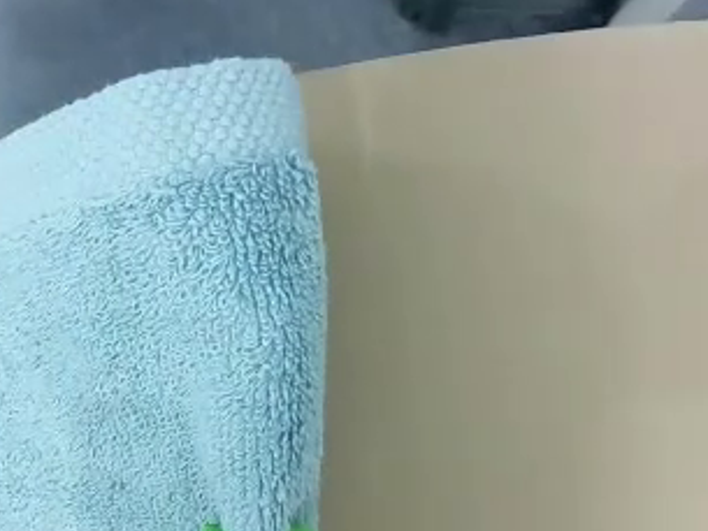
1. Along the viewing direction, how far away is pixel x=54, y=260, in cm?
14.6 cm
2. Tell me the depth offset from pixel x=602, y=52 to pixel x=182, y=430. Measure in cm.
-6.6 cm
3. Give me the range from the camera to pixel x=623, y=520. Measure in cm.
19.6 cm
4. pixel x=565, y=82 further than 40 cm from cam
No
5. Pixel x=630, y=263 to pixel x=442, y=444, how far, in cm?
6.5 cm
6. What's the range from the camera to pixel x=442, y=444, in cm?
19.7 cm
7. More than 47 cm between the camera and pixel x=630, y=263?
No
